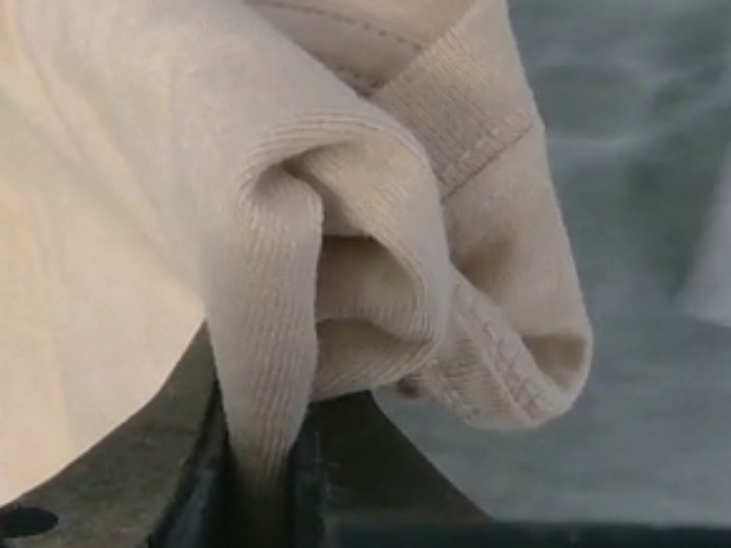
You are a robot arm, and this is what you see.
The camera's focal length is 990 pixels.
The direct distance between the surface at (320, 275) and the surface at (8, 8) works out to 8.9 cm.
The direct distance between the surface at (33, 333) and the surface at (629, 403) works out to 17.2 cm.
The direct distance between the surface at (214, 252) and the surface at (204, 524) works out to 3.8 cm.
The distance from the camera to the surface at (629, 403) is 29.9 cm.
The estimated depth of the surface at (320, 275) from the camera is 11.7 cm.
